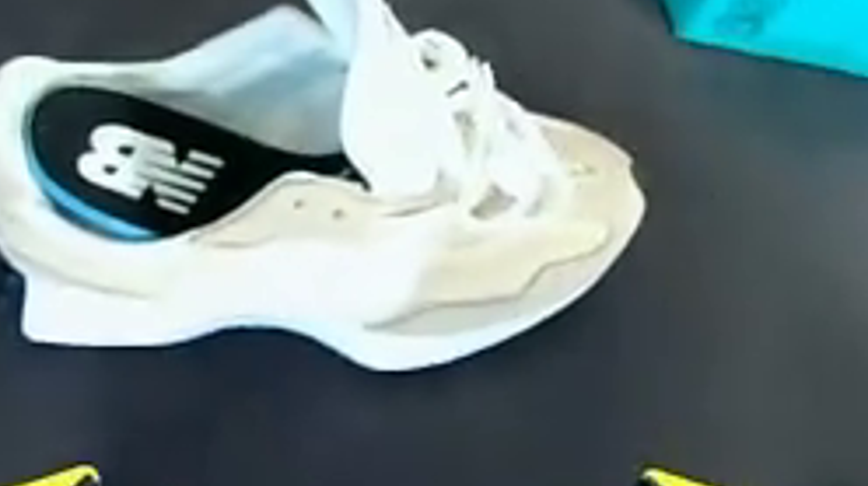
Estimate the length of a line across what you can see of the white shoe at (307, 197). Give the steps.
Real span ≈ 15.1 cm
Edge pixels: (243, 24), (372, 368)
Span in pixels = √((372 − 243)² + (368 − 24)²) = 367 px
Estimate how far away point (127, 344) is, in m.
0.301
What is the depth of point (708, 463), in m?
0.322
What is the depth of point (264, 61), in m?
0.278
